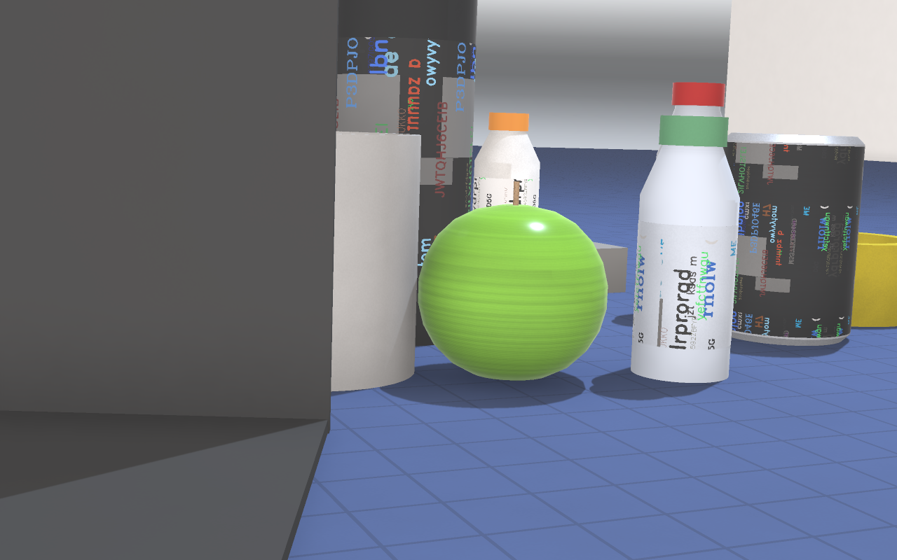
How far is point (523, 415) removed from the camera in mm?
460

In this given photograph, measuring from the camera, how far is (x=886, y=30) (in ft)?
16.693

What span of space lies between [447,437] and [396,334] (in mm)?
90

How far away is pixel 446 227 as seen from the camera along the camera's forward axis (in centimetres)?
51.6

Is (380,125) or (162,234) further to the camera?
(380,125)

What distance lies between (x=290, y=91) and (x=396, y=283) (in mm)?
119

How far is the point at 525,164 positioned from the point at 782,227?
29.2cm

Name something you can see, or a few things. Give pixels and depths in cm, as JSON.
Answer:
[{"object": "bottle", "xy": [686, 255], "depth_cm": 52.1}]

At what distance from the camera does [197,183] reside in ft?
1.351

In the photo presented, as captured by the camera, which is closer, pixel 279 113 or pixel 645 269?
pixel 279 113

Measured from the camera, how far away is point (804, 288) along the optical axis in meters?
0.621

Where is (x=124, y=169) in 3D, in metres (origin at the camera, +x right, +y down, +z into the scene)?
(-0.111, -0.038, 0.411)

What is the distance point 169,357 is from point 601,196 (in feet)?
5.042

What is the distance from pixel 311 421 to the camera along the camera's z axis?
0.420m

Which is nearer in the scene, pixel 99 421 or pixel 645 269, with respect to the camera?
pixel 99 421

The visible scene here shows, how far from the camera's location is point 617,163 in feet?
11.935

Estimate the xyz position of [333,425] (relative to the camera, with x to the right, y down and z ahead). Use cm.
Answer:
(-4.2, 5.3, 43.5)

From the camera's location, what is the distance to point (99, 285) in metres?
0.416
